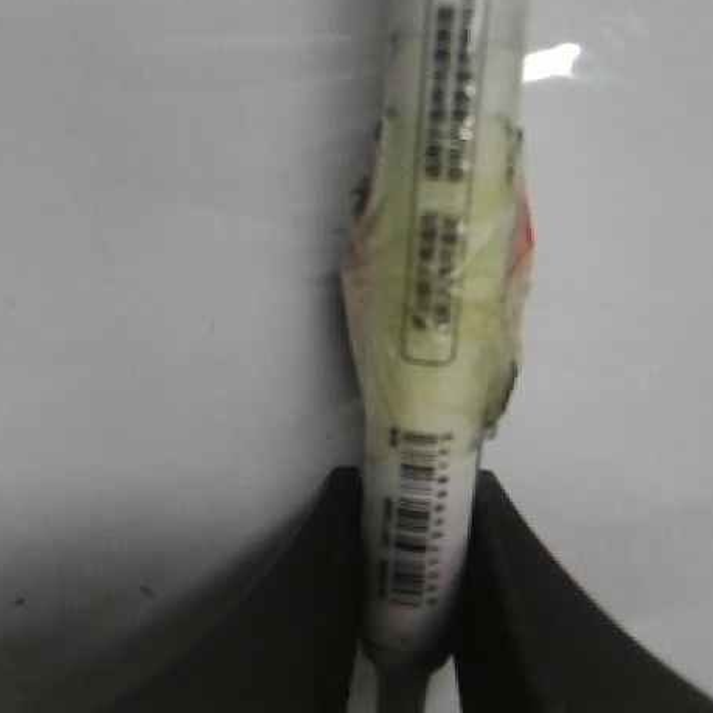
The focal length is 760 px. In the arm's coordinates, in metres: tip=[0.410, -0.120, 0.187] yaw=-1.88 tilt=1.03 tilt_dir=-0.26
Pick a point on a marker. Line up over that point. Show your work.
Marker: at (438, 250)
Spot straight below the gripper: (411, 527)
Offset right in the image ≈ 0.005 m
Offset up in the image ≈ 0.010 m
Image right, in the arm's axes = (cos(yaw), sin(yaw)) = (cos(-1.88), sin(-1.88)) = (-0.304, -0.953)
Image up, in the arm's axes = (-sin(yaw), cos(yaw)) = (0.953, -0.304)
Move = offset right * image right + offset up * image up = 0.005 * (-0.304, -0.953) + 0.010 * (0.953, -0.304) = (0.008, -0.008) m
New position = tip + move = (0.410, -0.120) + (0.008, -0.008) = (0.418, -0.128) m
Distance to move = sqrt(0.008^2 + (-0.008)^2) = 0.011 m
Already lined up (within 0.02 m)? 0.011 < 0.02, so yes
